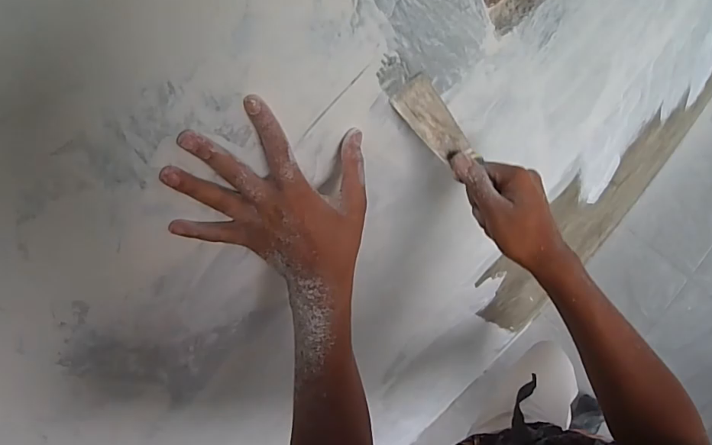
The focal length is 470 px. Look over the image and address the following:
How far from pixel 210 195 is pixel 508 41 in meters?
0.314

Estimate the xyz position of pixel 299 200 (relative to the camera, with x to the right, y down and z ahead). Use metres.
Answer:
(-0.042, -0.016, 0.352)

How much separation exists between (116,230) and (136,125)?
0.276 ft

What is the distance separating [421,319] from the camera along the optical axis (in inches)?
30.72

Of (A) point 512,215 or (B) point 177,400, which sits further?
(B) point 177,400

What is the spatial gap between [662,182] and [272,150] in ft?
4.878

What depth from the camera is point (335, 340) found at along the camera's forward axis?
373 mm

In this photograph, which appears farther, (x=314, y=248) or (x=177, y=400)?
(x=177, y=400)

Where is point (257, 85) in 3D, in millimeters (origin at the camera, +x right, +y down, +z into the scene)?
(-68, -91, 302)

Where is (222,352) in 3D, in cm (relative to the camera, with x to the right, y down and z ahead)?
(-14.6, 14.1, 48.1)

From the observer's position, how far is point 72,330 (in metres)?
0.332

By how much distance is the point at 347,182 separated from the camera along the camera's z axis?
0.373m

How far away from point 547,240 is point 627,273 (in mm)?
1168

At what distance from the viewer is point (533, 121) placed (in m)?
0.561

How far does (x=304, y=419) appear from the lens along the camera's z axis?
0.392 meters

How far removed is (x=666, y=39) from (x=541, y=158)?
0.395 m

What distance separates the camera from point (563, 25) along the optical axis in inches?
17.97

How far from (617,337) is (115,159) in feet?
1.362

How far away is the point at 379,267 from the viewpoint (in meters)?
0.557

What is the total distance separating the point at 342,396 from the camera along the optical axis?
385 millimetres
